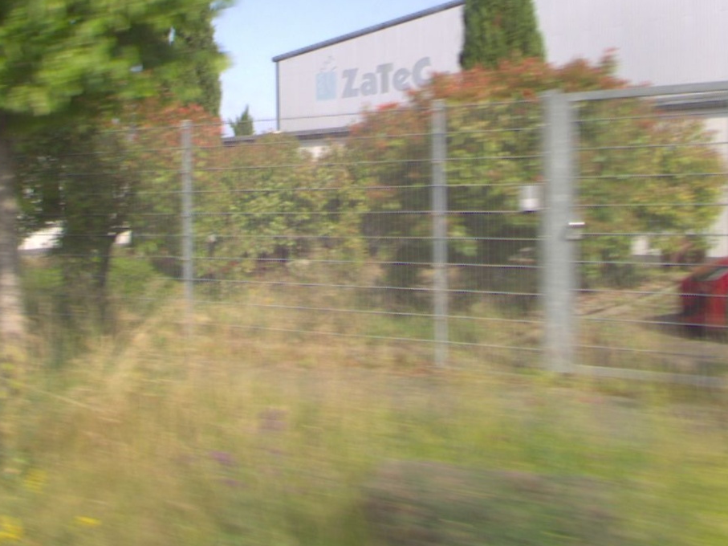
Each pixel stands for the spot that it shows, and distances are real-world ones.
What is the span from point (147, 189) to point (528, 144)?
380cm

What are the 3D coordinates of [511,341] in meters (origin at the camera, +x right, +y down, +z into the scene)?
(1.34, 0.60, 7.46)

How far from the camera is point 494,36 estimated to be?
14.6 m

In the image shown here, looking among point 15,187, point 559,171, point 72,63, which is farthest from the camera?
point 559,171

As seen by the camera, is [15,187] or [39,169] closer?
[15,187]

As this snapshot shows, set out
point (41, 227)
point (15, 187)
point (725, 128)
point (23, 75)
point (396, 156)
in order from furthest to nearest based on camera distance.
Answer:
point (725, 128), point (41, 227), point (396, 156), point (15, 187), point (23, 75)

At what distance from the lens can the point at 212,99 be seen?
19.3 metres

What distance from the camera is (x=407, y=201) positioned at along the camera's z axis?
8408 mm

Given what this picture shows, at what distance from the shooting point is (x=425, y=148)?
7484 mm

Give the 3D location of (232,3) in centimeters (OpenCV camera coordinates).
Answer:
(-64, -126, 372)

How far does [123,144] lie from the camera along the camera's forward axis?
8.22 meters

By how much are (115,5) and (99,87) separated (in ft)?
1.41

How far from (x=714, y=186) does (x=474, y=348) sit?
5357 mm

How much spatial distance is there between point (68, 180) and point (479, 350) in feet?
16.7

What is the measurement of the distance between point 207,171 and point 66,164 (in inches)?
57.7

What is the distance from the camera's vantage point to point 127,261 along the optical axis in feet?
57.6

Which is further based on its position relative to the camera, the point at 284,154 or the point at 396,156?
the point at 284,154

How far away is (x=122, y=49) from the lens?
404cm

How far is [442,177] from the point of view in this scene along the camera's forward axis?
644cm

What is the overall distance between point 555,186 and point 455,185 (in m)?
1.55

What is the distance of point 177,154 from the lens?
789 cm

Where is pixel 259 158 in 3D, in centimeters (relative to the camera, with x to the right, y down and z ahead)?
(-219, -230, 1618)

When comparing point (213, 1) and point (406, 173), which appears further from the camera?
point (406, 173)
